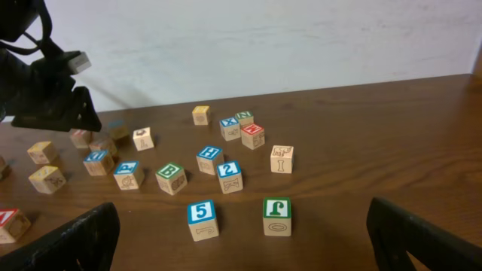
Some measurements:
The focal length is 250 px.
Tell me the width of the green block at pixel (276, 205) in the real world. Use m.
0.030 m.
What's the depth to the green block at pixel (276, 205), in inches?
10.7 in.
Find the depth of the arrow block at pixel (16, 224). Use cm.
30.6 cm.
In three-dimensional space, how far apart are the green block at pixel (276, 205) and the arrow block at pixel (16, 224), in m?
0.327 m.
